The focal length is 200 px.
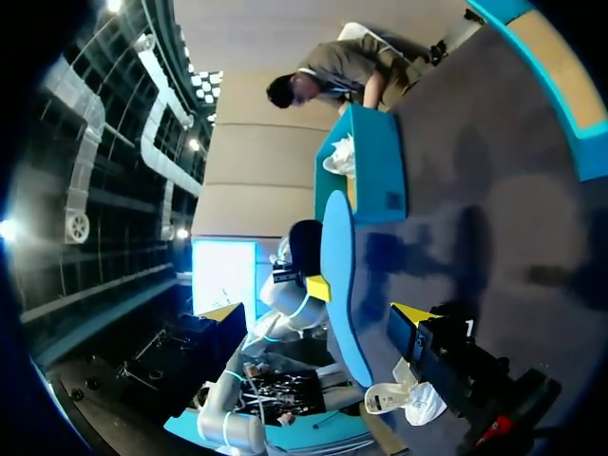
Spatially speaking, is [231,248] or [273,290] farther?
[231,248]

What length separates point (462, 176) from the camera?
28.7 centimetres

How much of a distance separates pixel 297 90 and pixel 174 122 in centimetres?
511.6

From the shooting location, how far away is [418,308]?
1.289ft

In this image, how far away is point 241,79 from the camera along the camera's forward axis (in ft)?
6.14

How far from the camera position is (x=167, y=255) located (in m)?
4.39

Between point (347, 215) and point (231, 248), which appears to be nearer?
point (347, 215)

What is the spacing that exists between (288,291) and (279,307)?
5.0 centimetres

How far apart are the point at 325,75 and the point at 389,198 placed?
0.86m

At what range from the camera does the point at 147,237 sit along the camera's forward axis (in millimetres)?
3591

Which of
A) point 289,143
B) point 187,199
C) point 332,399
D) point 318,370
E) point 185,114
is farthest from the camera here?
point 187,199

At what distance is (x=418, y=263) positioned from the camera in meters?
0.41

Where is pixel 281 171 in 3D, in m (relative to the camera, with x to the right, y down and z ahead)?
(-0.421, -0.729, 2.239)

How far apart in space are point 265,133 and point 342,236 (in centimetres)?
242.9

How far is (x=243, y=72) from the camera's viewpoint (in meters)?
1.84

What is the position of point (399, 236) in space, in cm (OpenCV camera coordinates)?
(21.0, 0.6, 48.6)

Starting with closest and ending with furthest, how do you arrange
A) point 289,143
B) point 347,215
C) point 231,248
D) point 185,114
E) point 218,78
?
point 347,215
point 231,248
point 289,143
point 218,78
point 185,114

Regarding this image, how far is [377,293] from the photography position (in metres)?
0.57

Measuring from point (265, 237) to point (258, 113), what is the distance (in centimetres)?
155.7

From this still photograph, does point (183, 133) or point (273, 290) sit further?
point (183, 133)

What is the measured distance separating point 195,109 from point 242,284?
18.023 feet

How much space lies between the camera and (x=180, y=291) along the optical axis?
4.55 m

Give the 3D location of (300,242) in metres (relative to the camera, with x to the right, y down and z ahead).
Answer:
(-0.028, 0.015, 0.327)
